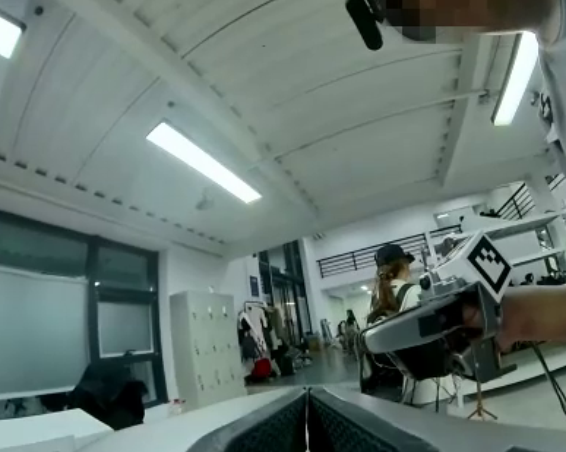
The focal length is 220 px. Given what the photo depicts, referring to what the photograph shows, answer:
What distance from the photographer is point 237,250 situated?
4142 millimetres

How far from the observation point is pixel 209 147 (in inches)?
85.15

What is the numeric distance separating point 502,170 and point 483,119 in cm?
124.5

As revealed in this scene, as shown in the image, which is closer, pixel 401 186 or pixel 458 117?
pixel 458 117

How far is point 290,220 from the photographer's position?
3799 millimetres

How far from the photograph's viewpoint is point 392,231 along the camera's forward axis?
5.406 meters

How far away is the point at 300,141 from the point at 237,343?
9.518ft

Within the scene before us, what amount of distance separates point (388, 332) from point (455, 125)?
2.682m

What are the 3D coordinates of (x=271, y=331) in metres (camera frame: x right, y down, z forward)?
(-0.263, 2.053, 4.037)

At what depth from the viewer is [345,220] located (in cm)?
341.5

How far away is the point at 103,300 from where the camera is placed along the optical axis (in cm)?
229.8

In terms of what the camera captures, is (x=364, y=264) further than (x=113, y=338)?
Yes

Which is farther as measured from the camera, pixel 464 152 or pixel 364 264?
pixel 364 264

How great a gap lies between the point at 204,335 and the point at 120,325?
3.657 feet

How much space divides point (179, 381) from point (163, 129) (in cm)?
275.9

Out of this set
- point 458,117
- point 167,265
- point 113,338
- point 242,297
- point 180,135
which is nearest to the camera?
point 180,135

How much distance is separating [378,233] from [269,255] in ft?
9.117

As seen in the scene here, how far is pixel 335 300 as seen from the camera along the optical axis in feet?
18.702

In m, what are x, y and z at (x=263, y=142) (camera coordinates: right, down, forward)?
(-0.191, -0.822, 2.221)

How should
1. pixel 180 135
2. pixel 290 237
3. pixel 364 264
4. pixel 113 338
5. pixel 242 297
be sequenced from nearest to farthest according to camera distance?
pixel 180 135 < pixel 113 338 < pixel 290 237 < pixel 242 297 < pixel 364 264

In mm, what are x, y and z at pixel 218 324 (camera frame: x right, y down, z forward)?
(-948, 1356, 2913)

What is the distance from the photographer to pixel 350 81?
65.94 inches

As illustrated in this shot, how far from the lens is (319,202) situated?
342.3cm
